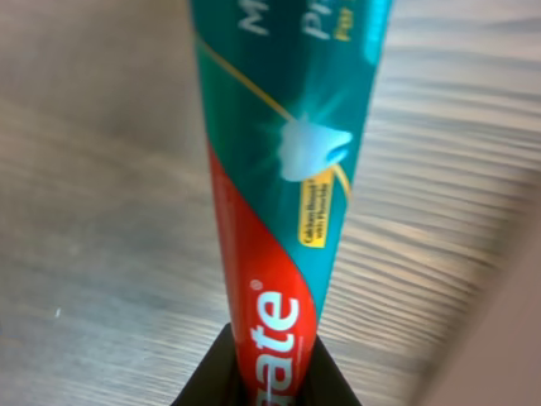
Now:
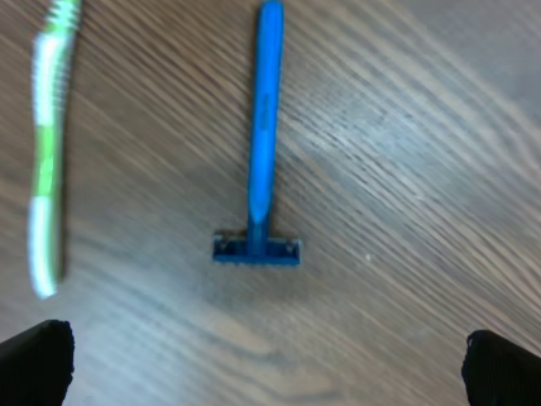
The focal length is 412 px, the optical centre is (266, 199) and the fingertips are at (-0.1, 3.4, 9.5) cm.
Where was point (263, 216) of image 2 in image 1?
out of view
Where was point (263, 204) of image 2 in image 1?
out of view
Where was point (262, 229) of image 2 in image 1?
out of view
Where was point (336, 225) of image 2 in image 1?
[17, 294]
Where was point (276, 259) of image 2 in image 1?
out of view
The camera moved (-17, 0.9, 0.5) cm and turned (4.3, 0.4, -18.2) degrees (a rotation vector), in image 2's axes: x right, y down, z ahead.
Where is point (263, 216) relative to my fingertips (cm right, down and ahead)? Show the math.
Same point in image 1: out of view, so can't triangulate
Depth by eye ≈ 17.6 cm
Right of the camera = (x - centre x) · depth / focal length = (263 - 266) · 17.6 / 412 = -0.1 cm
Down from the camera = (y - centre y) · depth / focal length = (216 - 199) · 17.6 / 412 = 0.7 cm
From the fingertips = (right, down, depth) - fingertips = (-0.1, 0.7, 17.6) - (-0.1, 3.4, 9.5) = (0.0, -2.7, 8.1) cm
Is that point where the fingertips would close? no
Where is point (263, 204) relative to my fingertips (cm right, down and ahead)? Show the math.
Same point in image 1: out of view, so can't triangulate
Depth by eye ≈ 17.5 cm
Right of the camera = (x - centre x) · depth / focal length = (263 - 266) · 17.5 / 412 = -0.1 cm
Down from the camera = (y - centre y) · depth / focal length = (204 - 199) · 17.5 / 412 = 0.2 cm
From the fingertips = (right, down, depth) - fingertips = (-0.1, 0.2, 17.5) - (-0.1, 3.4, 9.5) = (0.0, -3.2, 8.0) cm
Is that point where the fingertips would close? no
